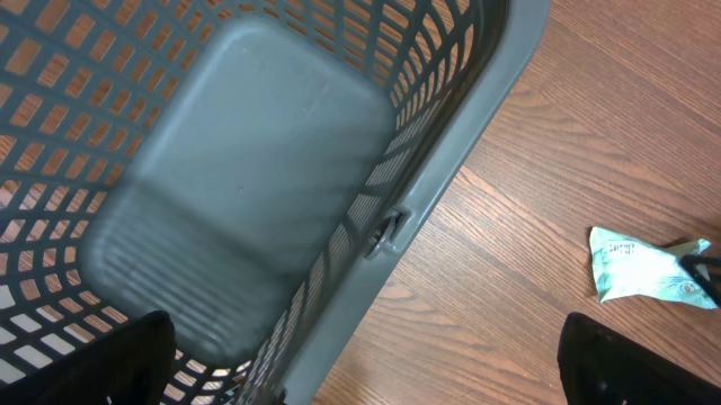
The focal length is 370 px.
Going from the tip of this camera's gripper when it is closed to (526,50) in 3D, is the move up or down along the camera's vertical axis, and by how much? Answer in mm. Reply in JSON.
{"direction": "up", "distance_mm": 100}

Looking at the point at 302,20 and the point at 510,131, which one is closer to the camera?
the point at 302,20

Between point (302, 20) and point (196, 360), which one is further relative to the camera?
point (196, 360)

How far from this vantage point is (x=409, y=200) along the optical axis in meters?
0.157

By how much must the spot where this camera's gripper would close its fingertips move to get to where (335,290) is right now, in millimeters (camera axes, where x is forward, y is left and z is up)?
(72, 11, -6)

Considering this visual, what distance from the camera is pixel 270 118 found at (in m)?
0.417

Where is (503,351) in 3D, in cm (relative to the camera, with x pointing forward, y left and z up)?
(43.5, -16.8, -17.7)

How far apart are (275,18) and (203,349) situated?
37.9cm

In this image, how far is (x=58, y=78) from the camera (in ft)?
0.943

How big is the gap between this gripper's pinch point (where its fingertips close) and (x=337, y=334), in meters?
0.074

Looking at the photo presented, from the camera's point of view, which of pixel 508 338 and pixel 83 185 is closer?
pixel 83 185

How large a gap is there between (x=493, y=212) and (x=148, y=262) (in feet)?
1.335

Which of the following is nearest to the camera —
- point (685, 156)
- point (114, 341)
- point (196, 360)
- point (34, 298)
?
point (114, 341)

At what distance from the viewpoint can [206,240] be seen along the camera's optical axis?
41.7 centimetres

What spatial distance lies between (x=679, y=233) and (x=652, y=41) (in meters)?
0.237

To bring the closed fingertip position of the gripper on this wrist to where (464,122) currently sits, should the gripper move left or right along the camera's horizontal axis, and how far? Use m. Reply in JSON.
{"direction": "right", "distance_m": 0.045}

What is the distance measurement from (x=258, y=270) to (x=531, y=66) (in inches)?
15.96

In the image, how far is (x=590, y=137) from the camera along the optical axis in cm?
44.0

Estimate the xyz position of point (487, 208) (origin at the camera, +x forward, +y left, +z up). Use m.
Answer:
(0.438, -0.150, -0.006)

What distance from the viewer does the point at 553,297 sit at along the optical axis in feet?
1.430

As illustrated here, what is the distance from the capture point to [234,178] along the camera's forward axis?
0.418 metres

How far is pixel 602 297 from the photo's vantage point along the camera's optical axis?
0.433 metres

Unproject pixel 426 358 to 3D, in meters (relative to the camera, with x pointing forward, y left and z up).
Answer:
(0.435, -0.076, -0.185)

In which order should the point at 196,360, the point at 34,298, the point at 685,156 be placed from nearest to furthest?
the point at 34,298 < the point at 196,360 < the point at 685,156

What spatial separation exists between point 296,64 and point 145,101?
0.164 metres

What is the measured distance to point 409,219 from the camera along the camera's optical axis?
0.513ft

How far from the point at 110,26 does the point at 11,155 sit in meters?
0.130
